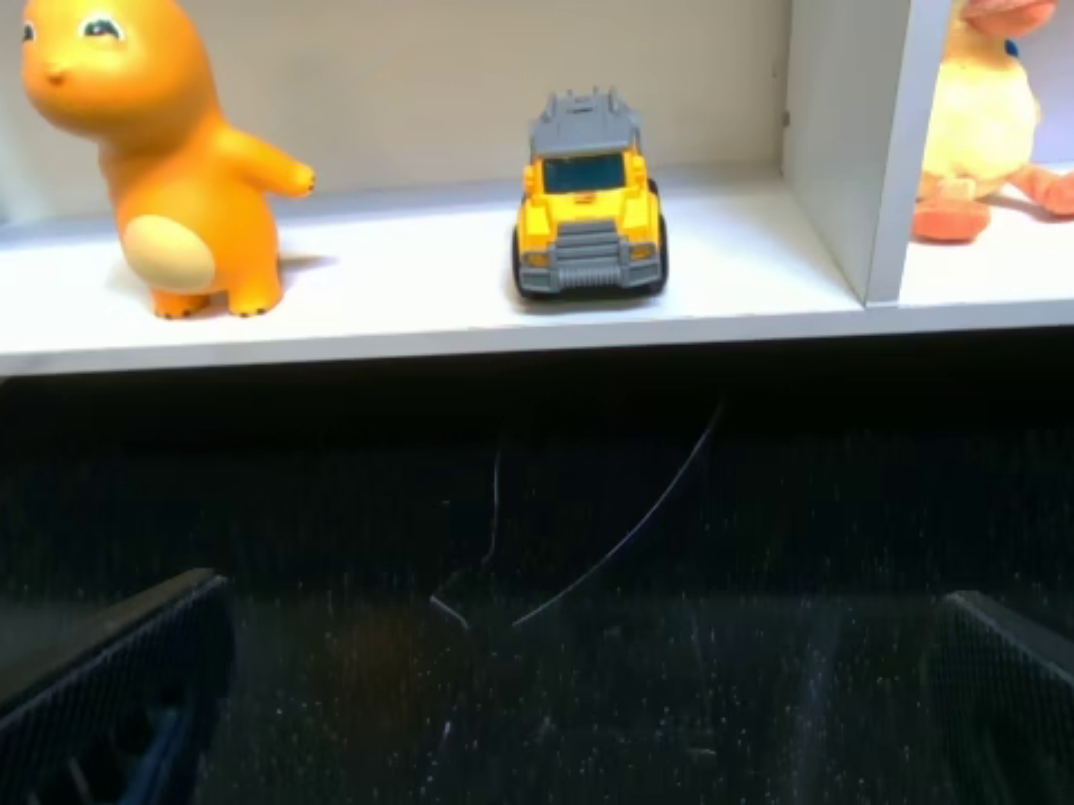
Question: Would turning the camera right reduce the error in centring the yellow plush duck? Return JSON.
Answer: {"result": "yes"}

Question: In a top-to-bottom list of what's in the photo, would the orange plush toy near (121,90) be placed after the toy truck? Return JSON.
Answer: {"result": "no"}

Question: From the camera's view, which side of the toy truck should I push, right or left, to slide it away from the orange plush toy? Return JSON.
Answer: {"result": "left"}

Question: Which side of the toy truck, left or right as the camera sees it, would you poke so that it slides closer to the orange plush toy? Return JSON.
Answer: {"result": "right"}

Question: The yellow plush duck sits toward which compass direction, east or west, if this photo was taken with the camera level and looking south? Return JSON.
Answer: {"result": "west"}

